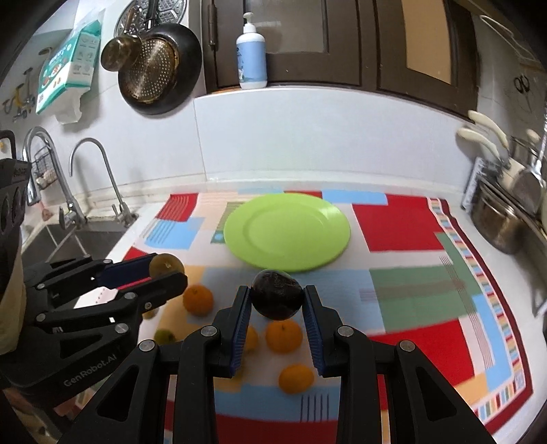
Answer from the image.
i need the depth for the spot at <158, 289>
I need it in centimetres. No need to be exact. Approx. 11 cm
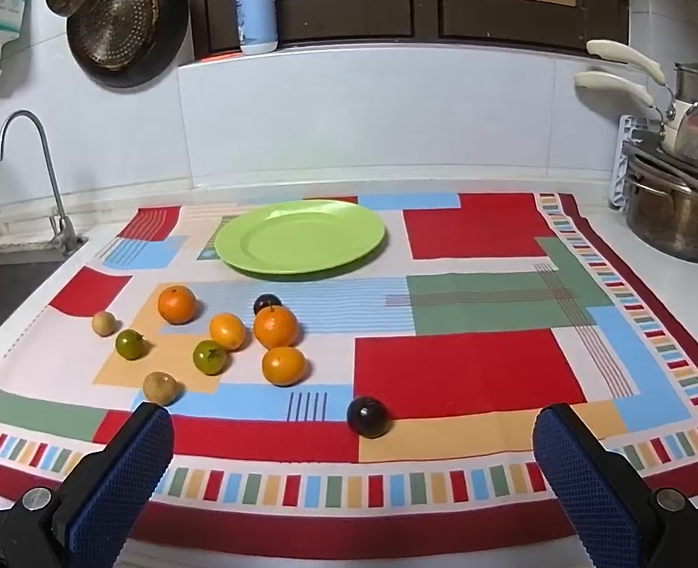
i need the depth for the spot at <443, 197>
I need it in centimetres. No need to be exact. Approx. 65 cm
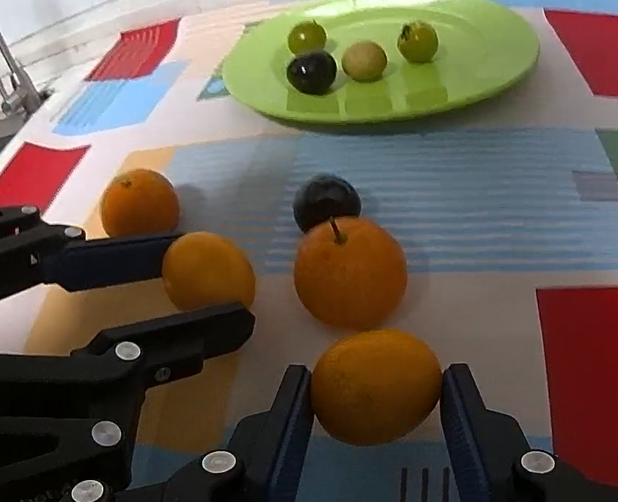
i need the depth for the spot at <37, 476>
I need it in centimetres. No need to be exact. Approx. 7 cm
